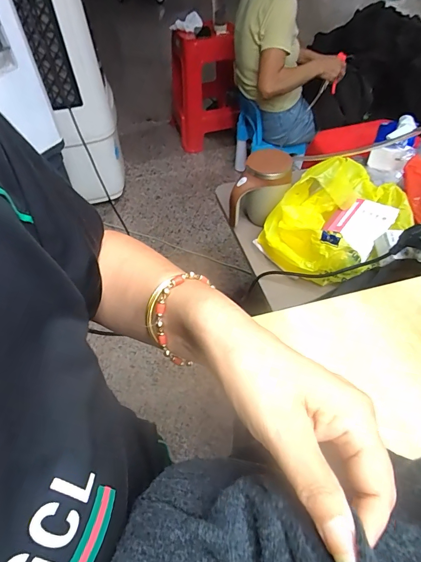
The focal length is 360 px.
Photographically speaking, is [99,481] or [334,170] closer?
[99,481]

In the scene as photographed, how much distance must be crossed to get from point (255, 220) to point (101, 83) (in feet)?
3.150

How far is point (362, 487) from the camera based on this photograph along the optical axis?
16.8 centimetres

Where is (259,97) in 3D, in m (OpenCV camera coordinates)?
(0.185, -0.685, 1.404)

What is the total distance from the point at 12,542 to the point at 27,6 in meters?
1.409

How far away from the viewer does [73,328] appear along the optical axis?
0.206 metres

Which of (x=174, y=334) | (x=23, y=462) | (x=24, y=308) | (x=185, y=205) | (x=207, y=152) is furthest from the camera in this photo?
(x=207, y=152)

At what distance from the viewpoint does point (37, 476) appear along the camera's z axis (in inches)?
6.40

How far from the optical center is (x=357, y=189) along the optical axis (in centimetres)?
69.3

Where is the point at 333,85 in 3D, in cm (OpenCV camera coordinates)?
(44.9, -70.6, 135.3)

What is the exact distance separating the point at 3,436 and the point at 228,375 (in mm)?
106

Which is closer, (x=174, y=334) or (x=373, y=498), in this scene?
(x=373, y=498)

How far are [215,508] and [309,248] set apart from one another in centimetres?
49.8

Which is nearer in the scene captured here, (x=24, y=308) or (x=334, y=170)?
(x=24, y=308)

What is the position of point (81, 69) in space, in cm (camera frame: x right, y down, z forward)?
(-43.7, -71.5, 129.0)

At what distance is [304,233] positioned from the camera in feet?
2.055

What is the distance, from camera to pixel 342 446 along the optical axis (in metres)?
0.174

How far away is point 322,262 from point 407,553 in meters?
0.462

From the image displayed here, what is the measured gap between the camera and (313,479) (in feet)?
0.534

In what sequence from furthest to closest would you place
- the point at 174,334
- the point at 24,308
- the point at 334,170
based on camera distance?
1. the point at 334,170
2. the point at 174,334
3. the point at 24,308

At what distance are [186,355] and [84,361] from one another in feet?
0.241

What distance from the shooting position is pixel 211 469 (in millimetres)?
229

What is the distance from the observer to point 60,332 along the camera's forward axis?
19.8cm
